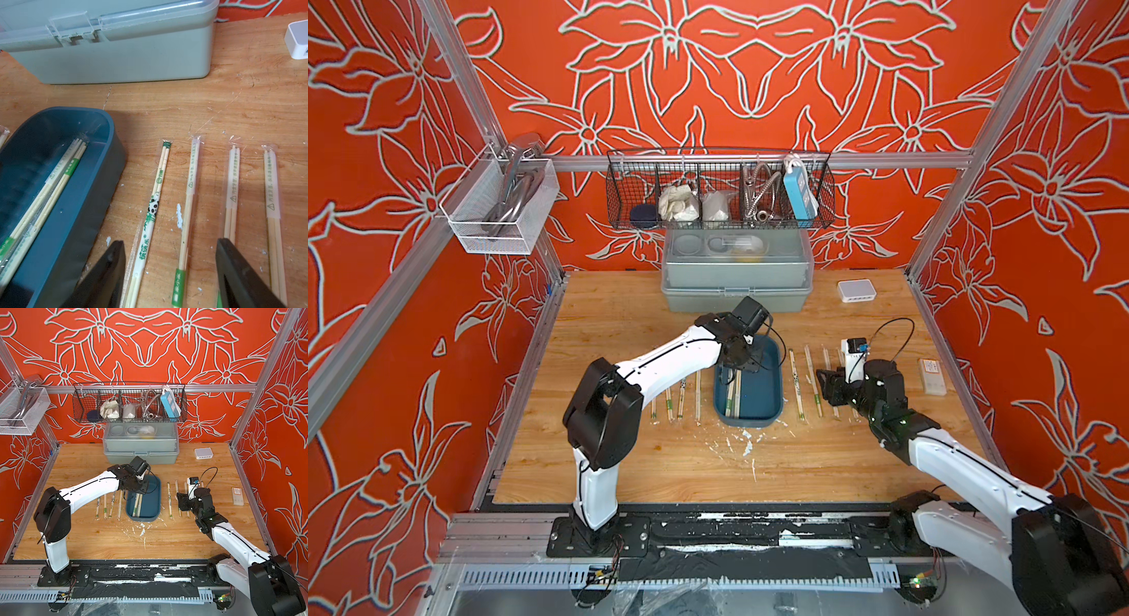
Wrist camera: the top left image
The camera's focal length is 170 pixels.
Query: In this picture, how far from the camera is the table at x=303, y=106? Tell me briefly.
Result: Maybe 22.3 cm.
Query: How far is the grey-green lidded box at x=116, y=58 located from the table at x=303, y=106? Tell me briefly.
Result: Close to 30.5 cm.
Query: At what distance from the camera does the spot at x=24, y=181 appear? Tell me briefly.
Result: 28.3 cm.
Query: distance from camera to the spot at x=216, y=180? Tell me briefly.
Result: Roughly 21.4 cm from the viewpoint.
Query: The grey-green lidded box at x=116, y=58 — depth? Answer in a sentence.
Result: It's about 30.9 cm away.
